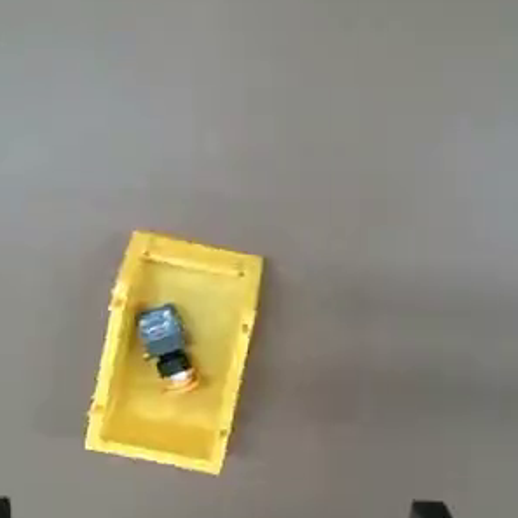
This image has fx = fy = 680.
Prompt: How wide is the yellow bin at 140,421 where the fingers would close on it, in centimeters?
Response: 11.2 cm

Prompt: Along its longest axis, how long is the yellow bin at 140,421, in centimeters?
Response: 18.5 cm

Prompt: depth from camera for the yellow bin at 140,421
(in centimeters)
Response: 61.1 cm

